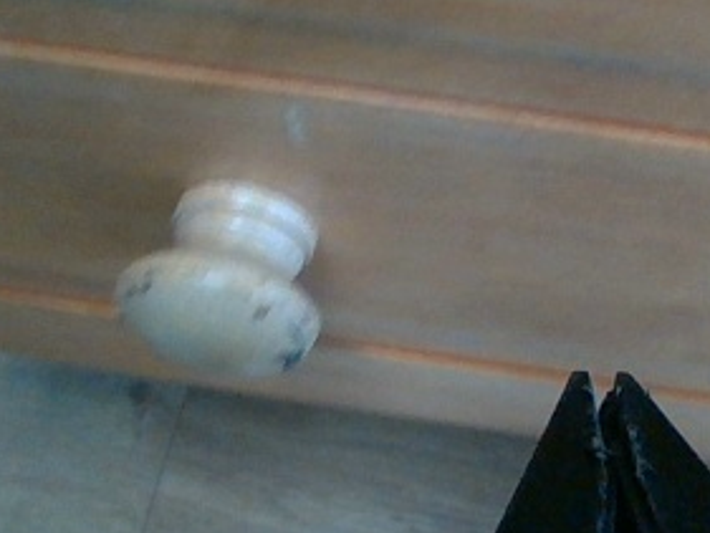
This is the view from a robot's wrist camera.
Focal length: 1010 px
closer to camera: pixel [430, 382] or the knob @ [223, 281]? The knob @ [223, 281].
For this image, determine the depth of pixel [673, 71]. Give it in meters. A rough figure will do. 0.09 meters.
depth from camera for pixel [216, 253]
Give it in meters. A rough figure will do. 0.13 meters.
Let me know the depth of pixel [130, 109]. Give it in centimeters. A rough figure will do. 12 centimeters.
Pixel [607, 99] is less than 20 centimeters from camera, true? Yes.
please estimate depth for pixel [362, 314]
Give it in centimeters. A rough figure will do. 16 centimeters.
